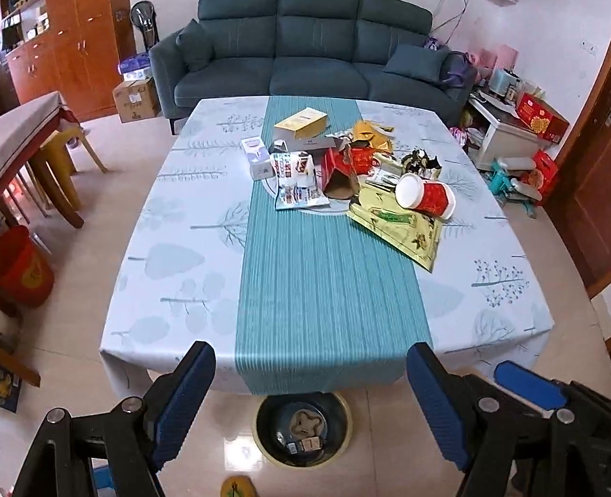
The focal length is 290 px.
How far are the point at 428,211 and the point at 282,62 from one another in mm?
1860

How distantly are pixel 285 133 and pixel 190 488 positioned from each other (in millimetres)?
1022

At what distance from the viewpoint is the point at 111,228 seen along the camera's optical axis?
1248 mm

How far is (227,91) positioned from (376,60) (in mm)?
1171

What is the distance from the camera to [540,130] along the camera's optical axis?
4.649ft

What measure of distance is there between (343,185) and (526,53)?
102.33 inches

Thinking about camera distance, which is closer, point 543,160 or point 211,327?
point 211,327

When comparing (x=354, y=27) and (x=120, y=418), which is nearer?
(x=120, y=418)

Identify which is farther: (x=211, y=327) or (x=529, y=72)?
(x=529, y=72)

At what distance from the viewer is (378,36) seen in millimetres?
1768

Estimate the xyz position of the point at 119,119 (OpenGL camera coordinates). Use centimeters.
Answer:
(-156.4, 109.8, -195.3)

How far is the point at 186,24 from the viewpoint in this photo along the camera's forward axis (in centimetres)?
177.5

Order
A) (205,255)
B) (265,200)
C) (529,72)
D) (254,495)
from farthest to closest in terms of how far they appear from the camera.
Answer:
1. (529,72)
2. (254,495)
3. (265,200)
4. (205,255)

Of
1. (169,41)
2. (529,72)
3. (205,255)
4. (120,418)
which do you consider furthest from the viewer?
(529,72)

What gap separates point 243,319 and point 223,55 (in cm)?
212.0

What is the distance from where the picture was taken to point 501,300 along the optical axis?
0.362 metres

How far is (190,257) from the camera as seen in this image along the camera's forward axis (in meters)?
0.375

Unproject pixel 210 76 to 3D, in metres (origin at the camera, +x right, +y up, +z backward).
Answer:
(-0.587, 1.055, -1.522)

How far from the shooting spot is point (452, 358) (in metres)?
0.333

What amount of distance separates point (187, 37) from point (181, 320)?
1894 mm

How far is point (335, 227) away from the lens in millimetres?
423

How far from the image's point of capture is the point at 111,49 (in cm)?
157.5

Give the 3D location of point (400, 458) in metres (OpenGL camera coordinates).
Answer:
(0.305, -0.677, -0.741)
